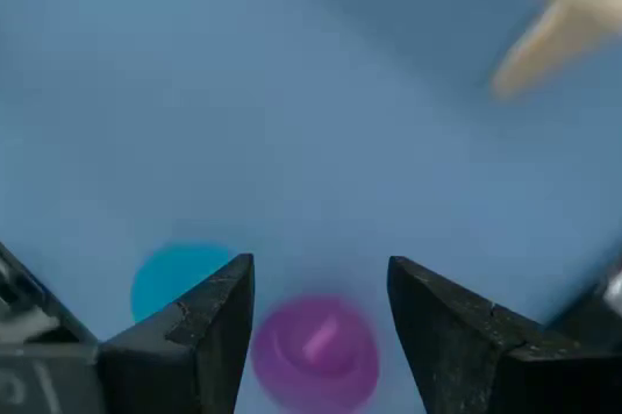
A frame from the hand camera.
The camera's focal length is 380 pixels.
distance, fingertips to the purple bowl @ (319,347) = 0.289m
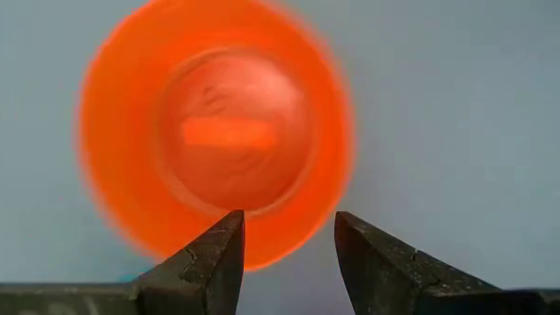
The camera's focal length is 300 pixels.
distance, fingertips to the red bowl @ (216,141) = 0.069m
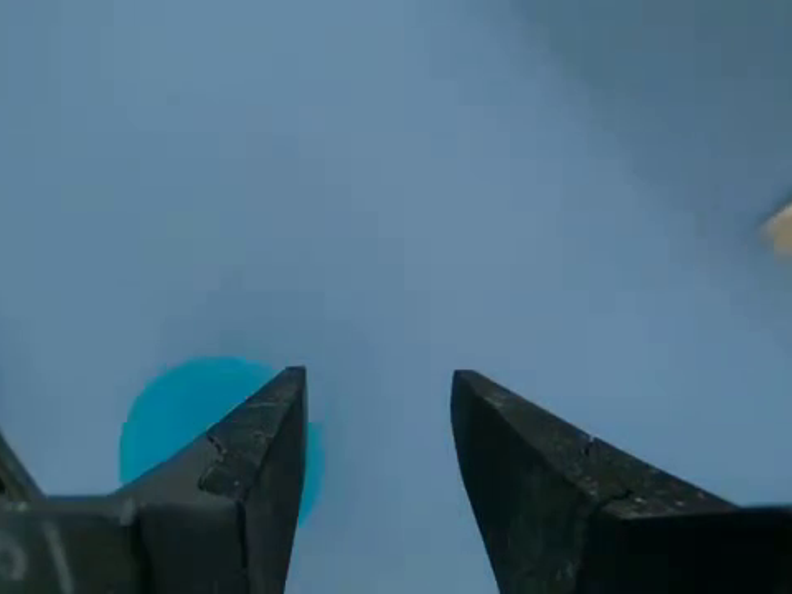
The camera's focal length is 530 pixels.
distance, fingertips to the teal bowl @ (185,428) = 0.255m
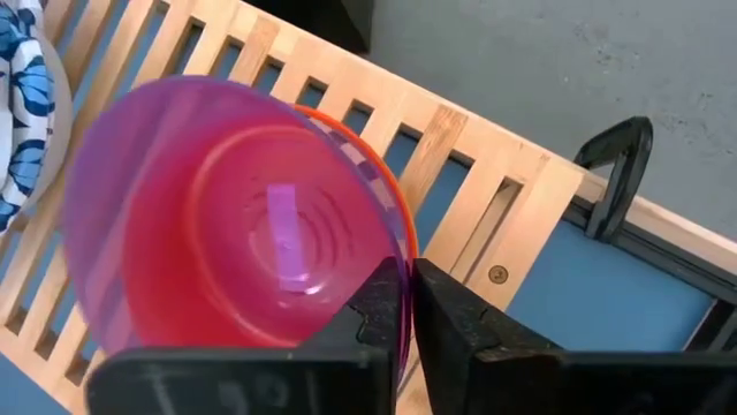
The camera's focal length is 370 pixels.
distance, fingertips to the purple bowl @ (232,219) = 0.070m
